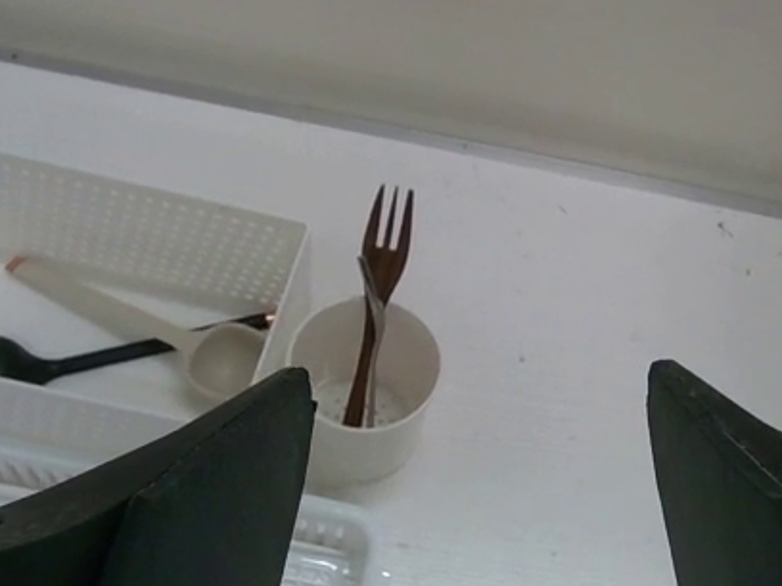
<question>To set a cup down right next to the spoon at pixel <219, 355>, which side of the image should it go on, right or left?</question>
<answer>left</answer>
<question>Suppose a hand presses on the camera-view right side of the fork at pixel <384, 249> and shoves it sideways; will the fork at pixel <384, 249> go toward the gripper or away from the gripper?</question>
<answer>away from the gripper</answer>
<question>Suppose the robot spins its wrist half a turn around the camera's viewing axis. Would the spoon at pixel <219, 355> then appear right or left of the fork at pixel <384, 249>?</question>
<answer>right</answer>
